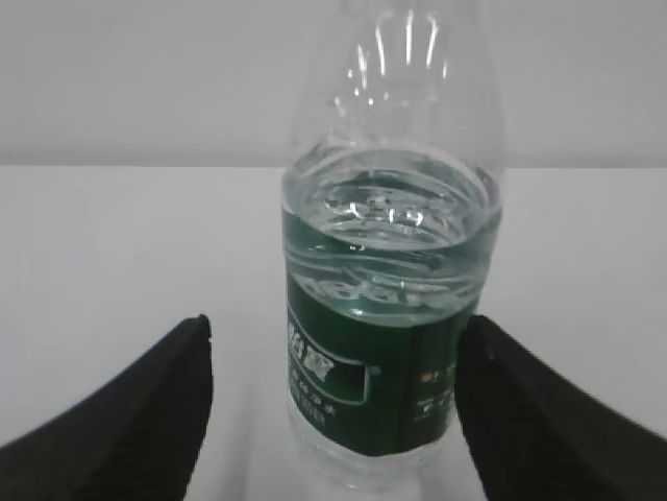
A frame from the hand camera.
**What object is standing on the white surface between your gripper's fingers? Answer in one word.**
Bottle

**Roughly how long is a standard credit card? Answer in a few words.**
About 8.5 centimetres

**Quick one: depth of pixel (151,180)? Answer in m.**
0.35 m

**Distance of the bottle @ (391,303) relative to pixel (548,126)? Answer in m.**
0.30 m

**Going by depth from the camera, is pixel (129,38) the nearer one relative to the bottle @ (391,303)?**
no

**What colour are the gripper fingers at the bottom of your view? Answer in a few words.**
Black

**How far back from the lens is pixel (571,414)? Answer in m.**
0.08 m

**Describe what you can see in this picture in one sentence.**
A clear plastic bottle with a green label, partly filled with clear liquid, stands on a white surface between two dark gripper fingers.

